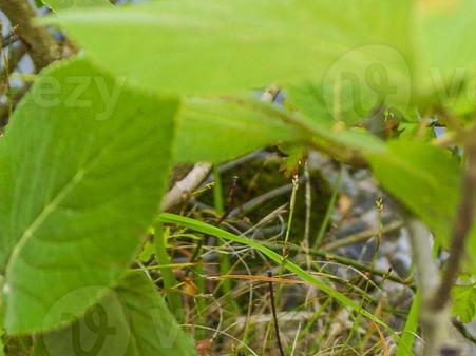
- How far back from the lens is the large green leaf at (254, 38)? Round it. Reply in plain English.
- It's 42 cm away.
